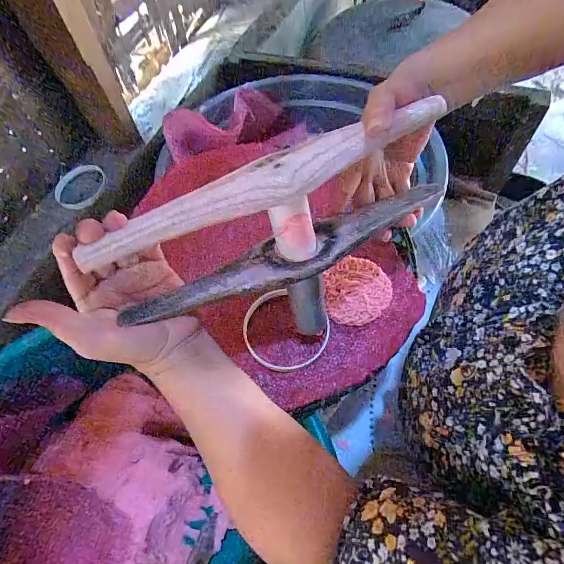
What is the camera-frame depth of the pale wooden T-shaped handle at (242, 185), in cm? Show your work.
Opposite edges: (75, 264), (446, 112)
Real size across the line of sight: about 30.8 cm
Size in pixels = sqrt((446 - 75)^2 + (264 - 112)^2) = 401 px
Focal length: about 360 px
Depth = focal length * real size / size in pixels = 360 * 30.8 / 401 = 27.7 cm
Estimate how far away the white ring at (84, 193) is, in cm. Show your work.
Opposite edges: (55, 187), (105, 187)
Real size across the line of sight: about 8.5 cm
Size in pixels = 105 - 55 = 50 px
Depth = focal length * real size / size in pixels = 360 * 8.5 / 50 = 61.2 cm
